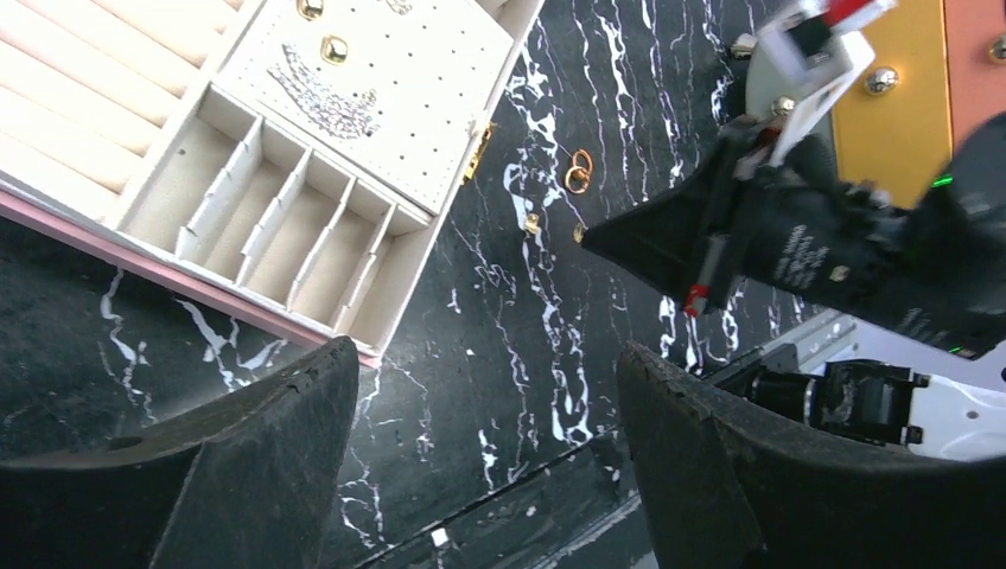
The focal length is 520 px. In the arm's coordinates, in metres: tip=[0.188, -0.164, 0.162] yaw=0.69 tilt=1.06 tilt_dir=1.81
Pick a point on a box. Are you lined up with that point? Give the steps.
Box: at (242, 136)
Where the gripper would land if it went straight down: (376, 335)
Offset right in the picture ≈ -0.048 m
Offset up in the picture ≈ 0.076 m
Picture right, in the arm's axes = (cos(yaw), sin(yaw)) = (cos(0.69), sin(0.69)) = (0.771, 0.637)
Picture up, in the arm's axes = (-sin(yaw), cos(yaw)) = (-0.637, 0.771)
Move = offset right × picture right + offset up × picture up = -0.048 × (0.771, 0.637) + 0.076 × (-0.637, 0.771) = (-0.085, 0.028) m
New position = tip + move = (0.188, -0.164) + (-0.085, 0.028) = (0.103, -0.136) m
Distance to move = √((-0.085)² + 0.028²) = 0.089 m
Lined up (within 0.02 m)? 0.089 ≥ 0.02, so no
